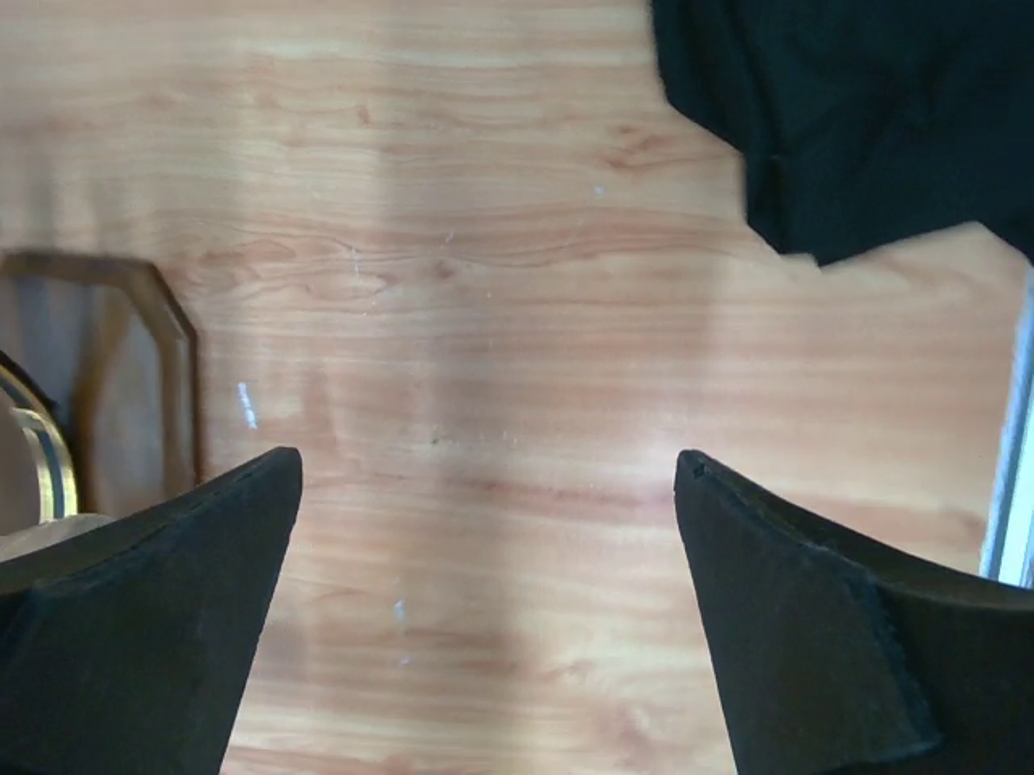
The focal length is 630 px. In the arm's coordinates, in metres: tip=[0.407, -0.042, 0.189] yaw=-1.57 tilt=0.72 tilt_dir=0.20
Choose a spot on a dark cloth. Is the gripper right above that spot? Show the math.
Dark cloth: pixel (878, 117)
Going straight down, the gripper lands at: (556, 370)
Gap right in the picture ≈ 0.126 m
Gap up in the picture ≈ 0.107 m
Picture right, in the arm's axes = (cos(yaw), sin(yaw)) = (cos(-1.57), sin(-1.57)) = (0.001, -1.000)
Picture up, in the arm's axes = (-sin(yaw), cos(yaw)) = (1.000, 0.001)
Move = gap right × picture right + gap up × picture up = 0.126 × (0.001, -1.000) + 0.107 × (1.000, 0.001) = (0.107, -0.126) m
New position = tip + move = (0.407, -0.042) + (0.107, -0.126) = (0.514, -0.168) m
Distance to move = √(0.107² + (-0.126)²) = 0.165 m
Lined up (within 0.02 m)? 0.165 ≥ 0.02, so no
